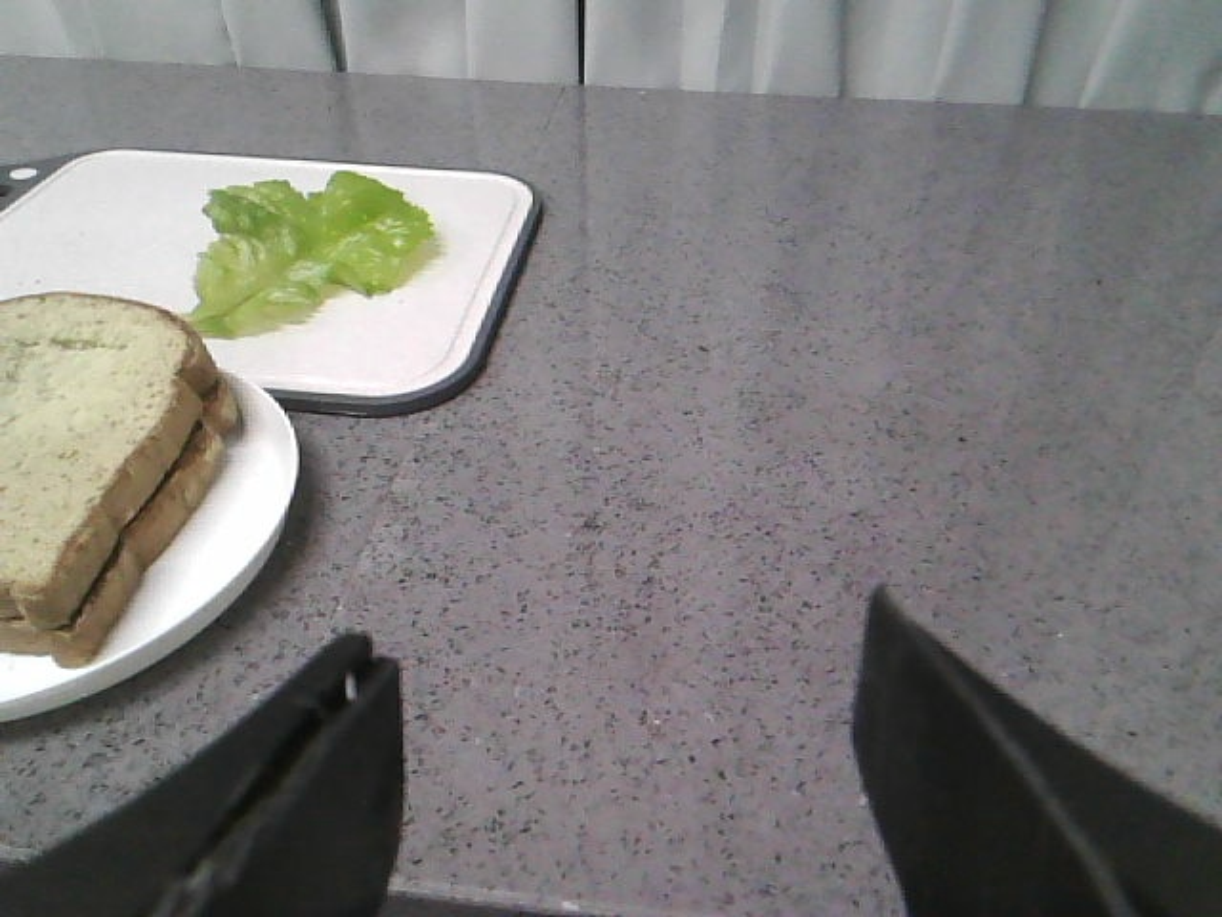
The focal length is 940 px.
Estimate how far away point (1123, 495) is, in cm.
38.5
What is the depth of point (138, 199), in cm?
56.9
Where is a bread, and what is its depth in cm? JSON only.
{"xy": [84, 442], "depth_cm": 31.8}
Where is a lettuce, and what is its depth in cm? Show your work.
Location: (306, 249)
Edges: (196, 268), (434, 228)
Size in the image = √((434 - 196)² + (268 - 228)²) = 241 px
Actual size ≈ 12.2 cm
Depth = focal length × actual size / size in the image = 940 × 12.2 / 241 = 47.6 cm
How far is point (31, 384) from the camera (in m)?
0.34
